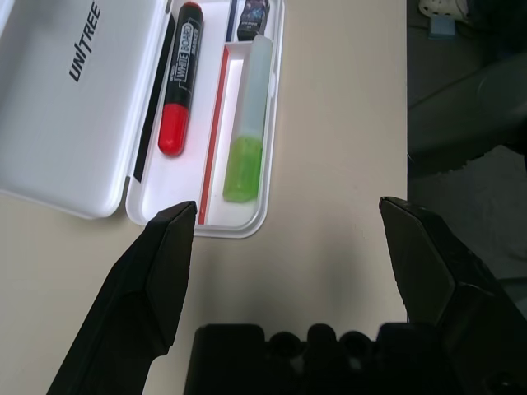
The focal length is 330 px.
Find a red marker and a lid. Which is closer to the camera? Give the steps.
Red marker: at (184, 63), depth ≈ 22.6 cm
Lid: at (77, 63), depth ≈ 18.2 cm
Comparison: 18.2 < 22.6
Answer: lid
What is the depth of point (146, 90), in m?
0.223
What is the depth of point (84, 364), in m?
0.062
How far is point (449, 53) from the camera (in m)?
1.039
